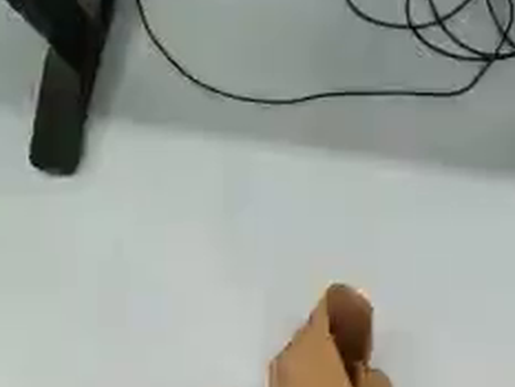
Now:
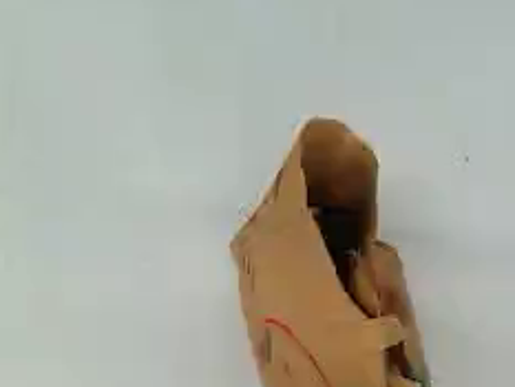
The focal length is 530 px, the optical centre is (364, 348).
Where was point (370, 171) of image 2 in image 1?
[368, 315]
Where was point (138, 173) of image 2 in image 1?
[196, 320]
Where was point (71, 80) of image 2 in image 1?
[155, 257]
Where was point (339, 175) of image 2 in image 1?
[349, 316]
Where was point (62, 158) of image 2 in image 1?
[142, 309]
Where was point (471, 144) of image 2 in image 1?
[441, 300]
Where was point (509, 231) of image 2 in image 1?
[473, 361]
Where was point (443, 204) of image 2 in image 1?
[422, 342]
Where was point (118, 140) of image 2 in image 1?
[184, 297]
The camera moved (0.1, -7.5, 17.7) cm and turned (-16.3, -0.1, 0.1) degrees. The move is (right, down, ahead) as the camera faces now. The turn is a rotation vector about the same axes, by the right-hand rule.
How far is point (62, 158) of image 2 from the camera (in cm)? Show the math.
Match in image 1: (142, 309)
Lens distortion: small
With the camera's turn undone = (142, 309) rotated by (16.3, 0.1, -0.1) degrees = (129, 150)
Disparity in x = 129 - 62 = 67 px
Pixels from centre = 129 - 364 = -235 px
Depth = (focal length · move right - pixels from centre · move ahead) / disparity = (530 · 0.1 - (-235) · 17.7) / 67 = (53 - (-4159.5)) / 67 = 4212.5 / 67 = 62.9 cm
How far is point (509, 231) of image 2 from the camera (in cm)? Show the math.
Match in image 1: (473, 361)
Lens distortion: small
With the camera's turn undone = (473, 361) rotated by (16.3, 0.1, -0.1) degrees = (478, 207)
Disparity in x = 478 - 509 = -31 px
Pixels from centre = 478 - 364 = 114 px
Depth = (focal length · move right - pixels from centre · move ahead) / disparity = (530 · 0.1 - 114 · 17.7) / (-31) = (53 - 2017.8) / (-31) = -1964.8 / (-31) = 63.4 cm
